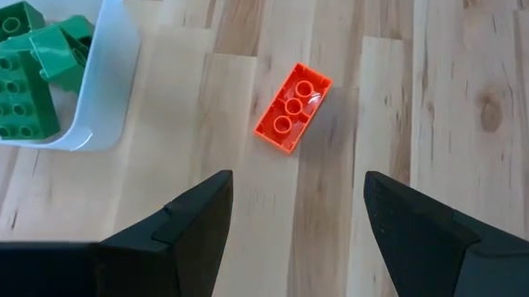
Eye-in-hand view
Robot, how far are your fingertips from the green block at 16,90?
~21.8cm
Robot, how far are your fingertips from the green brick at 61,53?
~17.3cm
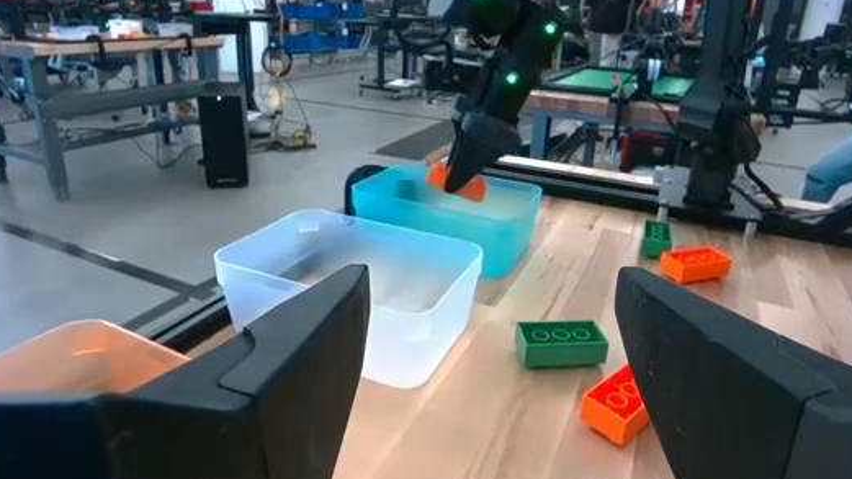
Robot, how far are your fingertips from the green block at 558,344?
~30.0cm
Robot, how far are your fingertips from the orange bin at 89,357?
~31.7cm
